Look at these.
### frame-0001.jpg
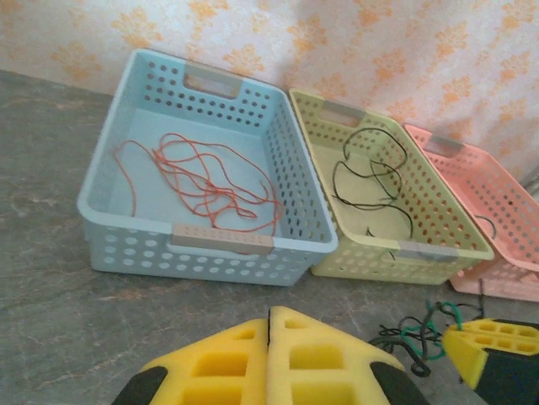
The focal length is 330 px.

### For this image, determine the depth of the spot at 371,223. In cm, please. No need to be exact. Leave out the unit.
47

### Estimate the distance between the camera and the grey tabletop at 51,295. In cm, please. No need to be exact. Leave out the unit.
26

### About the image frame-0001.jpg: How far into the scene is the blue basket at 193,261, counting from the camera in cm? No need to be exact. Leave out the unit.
28

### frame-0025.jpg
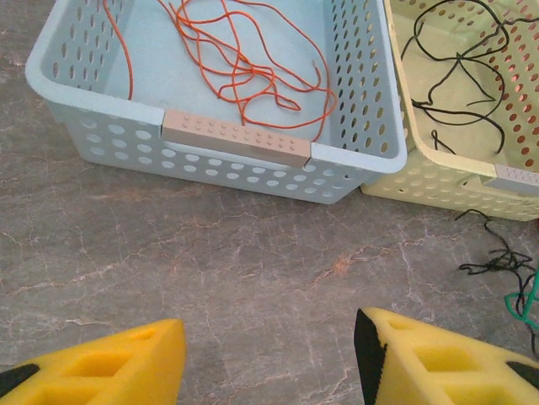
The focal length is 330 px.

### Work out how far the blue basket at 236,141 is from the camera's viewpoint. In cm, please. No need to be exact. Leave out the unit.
17

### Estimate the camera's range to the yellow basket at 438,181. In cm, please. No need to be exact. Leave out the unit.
25

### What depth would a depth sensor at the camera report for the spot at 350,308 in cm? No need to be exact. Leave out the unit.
24

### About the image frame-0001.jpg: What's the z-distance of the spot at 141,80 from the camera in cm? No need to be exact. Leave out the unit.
43

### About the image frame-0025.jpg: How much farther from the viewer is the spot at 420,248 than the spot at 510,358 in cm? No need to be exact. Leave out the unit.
22

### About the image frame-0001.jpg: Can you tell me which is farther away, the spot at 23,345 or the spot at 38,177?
spot at 38,177

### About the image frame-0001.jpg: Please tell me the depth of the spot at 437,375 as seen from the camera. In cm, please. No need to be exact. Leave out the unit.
34

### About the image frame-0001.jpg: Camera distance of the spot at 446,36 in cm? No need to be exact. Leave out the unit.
48

